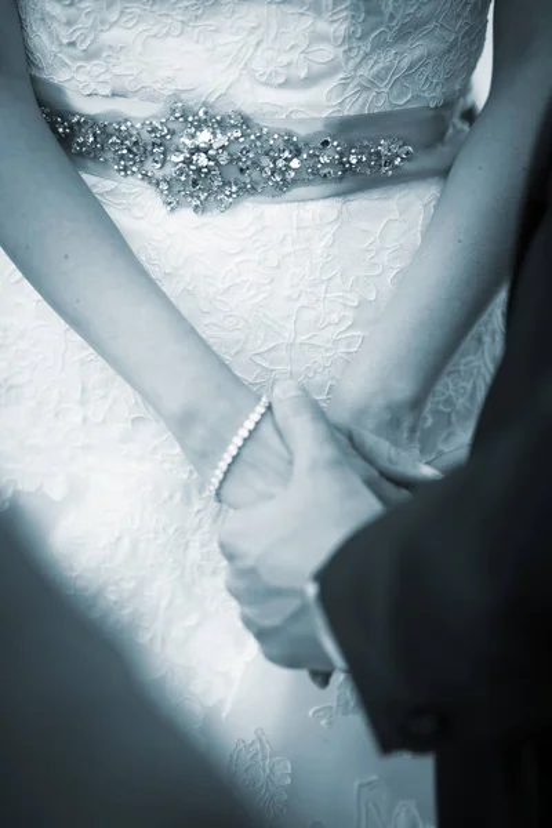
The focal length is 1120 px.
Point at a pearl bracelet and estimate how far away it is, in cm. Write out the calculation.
Location: (238, 445)
Endpoints: (209, 493), (267, 396)
Size in pixels = √((267 - 209)² + (493 - 396)²) = 113 px
Real size ≈ 6.2 cm
Distance from the camera = focal length · real size / size in pixels = 1120 · 6.2 / 113 = 61.5 cm
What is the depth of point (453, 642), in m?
0.444
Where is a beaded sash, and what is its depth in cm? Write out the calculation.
Location: (244, 149)
Endpoints: (54, 133), (451, 158)
Size in pixels = √((451 - 54)² + (158 - 133)²) = 398 px
Real size ≈ 24.1 cm
Distance from the camera = focal length · real size / size in pixels = 1120 · 24.1 / 398 = 67.8 cm
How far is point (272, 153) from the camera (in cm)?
67.1
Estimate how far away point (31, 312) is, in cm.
71.6
